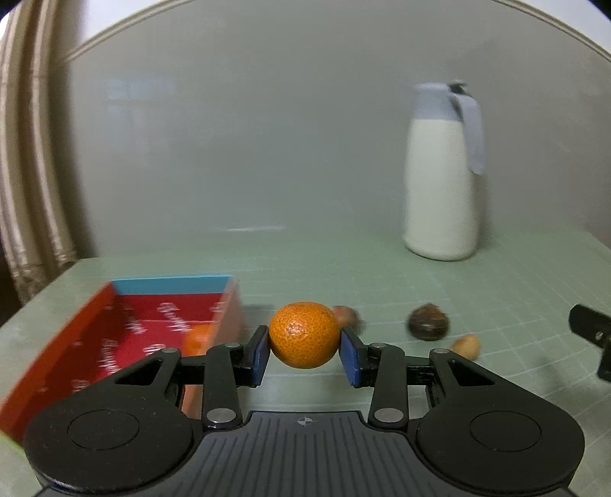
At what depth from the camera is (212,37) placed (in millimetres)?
388

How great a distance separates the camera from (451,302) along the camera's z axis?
1.002ft

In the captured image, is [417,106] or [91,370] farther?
[417,106]

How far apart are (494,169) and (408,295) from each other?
353mm

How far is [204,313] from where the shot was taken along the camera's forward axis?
301 millimetres

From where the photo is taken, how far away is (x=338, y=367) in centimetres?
23.7

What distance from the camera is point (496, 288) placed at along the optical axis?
31.8 cm

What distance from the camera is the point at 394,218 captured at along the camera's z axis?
509 millimetres

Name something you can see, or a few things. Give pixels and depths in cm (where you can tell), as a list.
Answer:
- red box (126, 328): 29.2 cm
- white jug (438, 183): 35.5 cm
- pale green gridded mat (382, 267): 40.4 cm
- curtain (23, 152)

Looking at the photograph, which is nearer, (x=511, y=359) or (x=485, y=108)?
(x=511, y=359)

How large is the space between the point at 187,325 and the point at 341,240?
313 millimetres

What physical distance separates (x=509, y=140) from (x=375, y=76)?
29.5 centimetres

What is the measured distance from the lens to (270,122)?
17.92 inches

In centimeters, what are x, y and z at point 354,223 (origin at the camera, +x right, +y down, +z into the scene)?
(9.1, -7.5, 51.9)

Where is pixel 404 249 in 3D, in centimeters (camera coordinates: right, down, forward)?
(16.7, -2.5, 45.7)

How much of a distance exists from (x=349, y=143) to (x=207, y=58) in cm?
31.5

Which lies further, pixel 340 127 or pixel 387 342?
pixel 340 127

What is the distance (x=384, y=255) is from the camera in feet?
1.44
